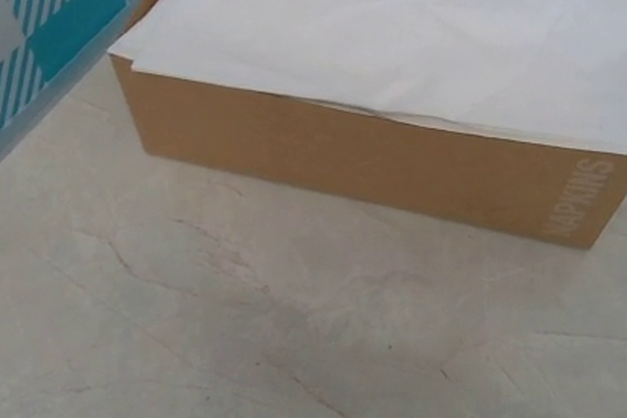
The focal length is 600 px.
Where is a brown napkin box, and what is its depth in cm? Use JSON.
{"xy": [377, 154], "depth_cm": 23.4}
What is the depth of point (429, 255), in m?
0.249
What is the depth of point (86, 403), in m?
0.215
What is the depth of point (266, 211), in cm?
26.2
